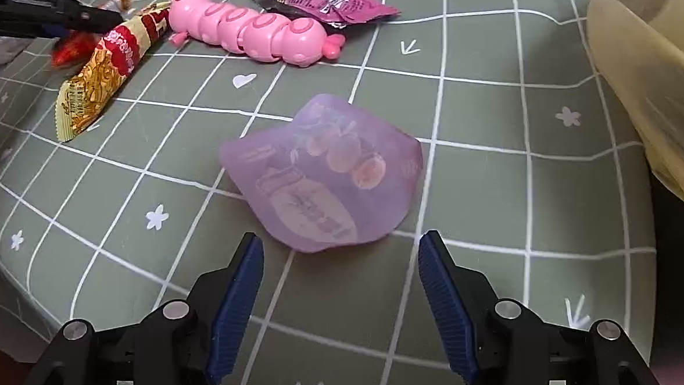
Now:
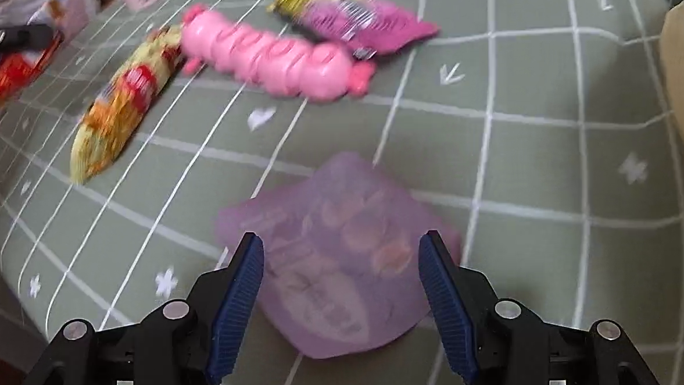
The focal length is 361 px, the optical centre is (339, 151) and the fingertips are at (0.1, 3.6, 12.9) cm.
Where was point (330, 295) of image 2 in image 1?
[320, 208]
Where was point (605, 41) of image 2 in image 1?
[542, 20]
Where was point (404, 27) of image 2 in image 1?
[370, 8]
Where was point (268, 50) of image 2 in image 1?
[253, 21]
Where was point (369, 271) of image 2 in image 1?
[350, 185]
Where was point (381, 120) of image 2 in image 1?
[351, 80]
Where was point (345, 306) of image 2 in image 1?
[335, 218]
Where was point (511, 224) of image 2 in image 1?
[464, 157]
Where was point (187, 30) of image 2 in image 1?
[175, 7]
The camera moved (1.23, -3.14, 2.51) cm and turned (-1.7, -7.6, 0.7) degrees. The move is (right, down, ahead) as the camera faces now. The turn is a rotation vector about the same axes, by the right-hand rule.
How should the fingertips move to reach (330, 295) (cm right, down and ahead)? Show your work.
In image 1: (320, 208)
Lens distortion: small
Corrected for the turn = (320, 208) rotated by (1.7, 7.6, -0.7) degrees = (369, 197)
Shift in y = 197 − 295 = -98 px
Pixels from centre = 197 − 151 = 46 px
Depth = (focal length × move down − pixels from centre × move ahead) / shift = (361 × (-3.14) − 46 × 2.51) / (-98) = (-1133.54 − 115.46) / (-98) = -1249 / (-98) = 12.7 cm
Right of the camera ≈ -0.3 cm
Down from the camera ≈ 5.3 cm
From the fingertips = (right, down, depth) − fingertips = (-0.3, 5.3, 12.7) − (0.1, 3.6, 12.9) = (-0.4, 1.7, -0.2) cm
Between the fingers? maybe
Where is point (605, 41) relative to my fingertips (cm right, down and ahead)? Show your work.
In image 1: (542, 20)
Lens distortion: large, but it mostly cancels out here
Corrected for the turn = (542, 20) rotated by (1.7, 7.6, -0.7) degrees = (612, -8)
Shift in y = -8 − 41 = -49 px
Pixels from centre = -8 − 151 = -159 px
Depth = (focal length × move down − pixels from centre × move ahead) / shift = (361 × (-3.14) − (-159) × 2.51) / (-49) = (-1133.54 − (-399.09)) / (-49) = -734.45 / (-49) = 15.0 cm
Right of the camera ≈ 14.5 cm
Down from the camera ≈ -6.0 cm
From the fingertips = (right, down, depth) − fingertips = (14.5, -6.0, 15.0) − (0.1, 3.6, 12.9) = (14.4, -9.6, 2.1) cm
Between the fingers? no
